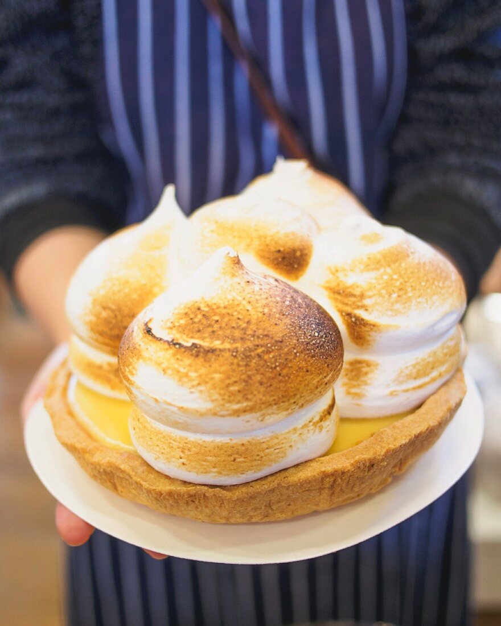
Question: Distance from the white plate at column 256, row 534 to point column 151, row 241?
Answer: The segment joining point column 151, row 241 and the white plate at column 256, row 534 has a length of 12.8 centimeters.

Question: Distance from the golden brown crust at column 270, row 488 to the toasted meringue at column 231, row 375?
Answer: The segment joining the toasted meringue at column 231, row 375 and the golden brown crust at column 270, row 488 has a length of 4.8 centimeters.

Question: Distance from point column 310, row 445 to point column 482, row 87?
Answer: The segment joining point column 482, row 87 and point column 310, row 445 has a length of 23.8 centimeters.

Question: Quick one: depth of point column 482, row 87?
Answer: Point column 482, row 87 lies at roughly 46.6 centimeters from the camera.

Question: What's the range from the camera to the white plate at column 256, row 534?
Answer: The white plate at column 256, row 534 lies at roughly 33.4 centimeters from the camera.

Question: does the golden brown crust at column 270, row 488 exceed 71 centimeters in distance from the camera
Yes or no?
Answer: No.

